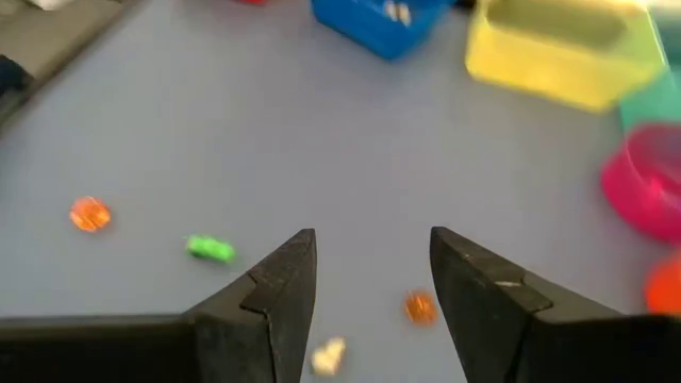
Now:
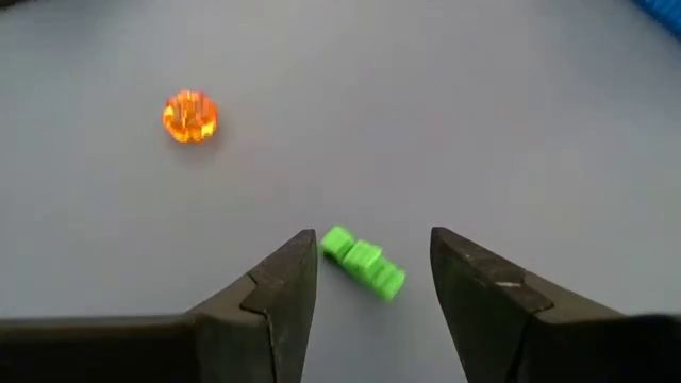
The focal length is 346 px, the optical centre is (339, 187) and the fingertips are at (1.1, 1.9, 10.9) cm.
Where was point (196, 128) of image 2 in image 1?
[94, 222]
